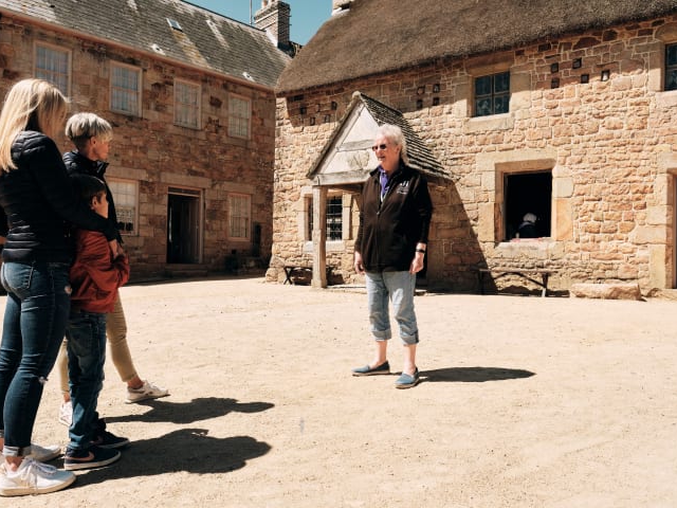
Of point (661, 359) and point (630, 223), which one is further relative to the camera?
point (630, 223)

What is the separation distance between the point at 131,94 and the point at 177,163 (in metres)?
2.29

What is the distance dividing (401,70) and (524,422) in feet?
34.1

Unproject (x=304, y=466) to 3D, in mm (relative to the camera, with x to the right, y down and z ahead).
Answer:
(-169, 1038, 2631)

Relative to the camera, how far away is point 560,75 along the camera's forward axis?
10.7 meters

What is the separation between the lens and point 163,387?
404 centimetres

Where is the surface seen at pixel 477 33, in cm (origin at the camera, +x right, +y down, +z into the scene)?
(291, -461, 1133)

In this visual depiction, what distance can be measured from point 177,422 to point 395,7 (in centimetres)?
1327

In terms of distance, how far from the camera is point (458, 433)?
3.04m

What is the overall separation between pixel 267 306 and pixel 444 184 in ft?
15.7

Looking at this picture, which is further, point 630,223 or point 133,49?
point 133,49

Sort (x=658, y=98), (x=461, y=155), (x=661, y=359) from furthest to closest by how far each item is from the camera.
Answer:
(x=461, y=155), (x=658, y=98), (x=661, y=359)

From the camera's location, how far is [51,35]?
13.4 metres

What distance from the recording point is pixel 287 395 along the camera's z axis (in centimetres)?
384

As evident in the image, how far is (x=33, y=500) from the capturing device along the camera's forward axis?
230 cm

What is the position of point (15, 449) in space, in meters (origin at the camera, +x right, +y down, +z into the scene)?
(-1.44, 0.87, 2.36)

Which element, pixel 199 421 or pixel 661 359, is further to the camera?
pixel 661 359

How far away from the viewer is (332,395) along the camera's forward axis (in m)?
3.81

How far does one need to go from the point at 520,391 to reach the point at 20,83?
140 inches

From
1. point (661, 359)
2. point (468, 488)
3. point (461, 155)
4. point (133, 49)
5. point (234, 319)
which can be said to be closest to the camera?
point (468, 488)

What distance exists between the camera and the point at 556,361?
4.75 m

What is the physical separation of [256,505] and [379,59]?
11.8 meters

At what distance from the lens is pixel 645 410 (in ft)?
11.2
